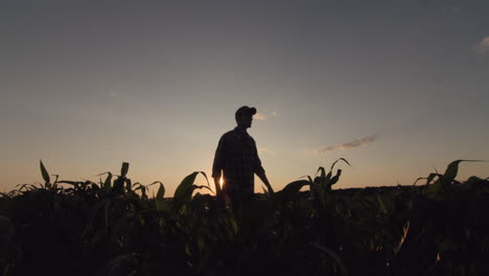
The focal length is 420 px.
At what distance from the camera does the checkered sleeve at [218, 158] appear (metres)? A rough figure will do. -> 3.67 metres
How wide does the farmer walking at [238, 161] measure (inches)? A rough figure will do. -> 16 inches
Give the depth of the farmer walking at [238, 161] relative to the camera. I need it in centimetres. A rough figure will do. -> 369 centimetres
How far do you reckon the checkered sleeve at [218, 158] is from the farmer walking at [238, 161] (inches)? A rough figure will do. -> 7 inches
